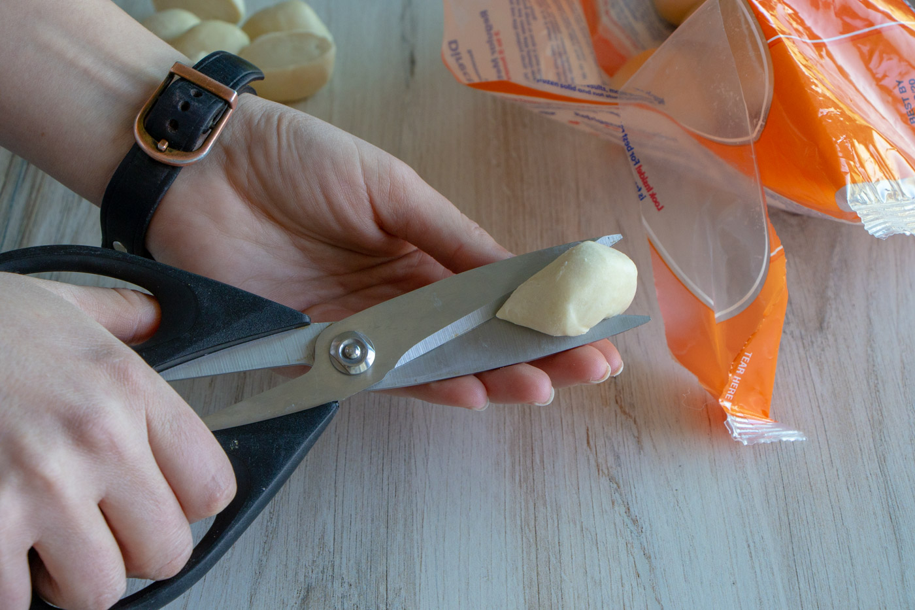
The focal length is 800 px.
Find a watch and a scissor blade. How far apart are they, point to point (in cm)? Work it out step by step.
Watch: pixel (170, 143), depth ≈ 26.0 cm
Scissor blade: pixel (395, 335), depth ≈ 22.9 cm
Offset across the image ≈ 9.7 cm
Depth offset = 26.0 - 22.9 = 3.1 cm
Distance = √(offset across the image² + depth offset²) = √(9.7² + 3.1²) = 10.2 cm
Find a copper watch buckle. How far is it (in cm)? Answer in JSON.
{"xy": [163, 145], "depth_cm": 25.9}
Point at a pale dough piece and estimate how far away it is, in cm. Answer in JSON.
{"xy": [574, 291], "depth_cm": 22.9}
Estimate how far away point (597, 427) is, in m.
0.269
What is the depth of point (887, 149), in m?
0.255
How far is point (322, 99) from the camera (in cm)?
34.5
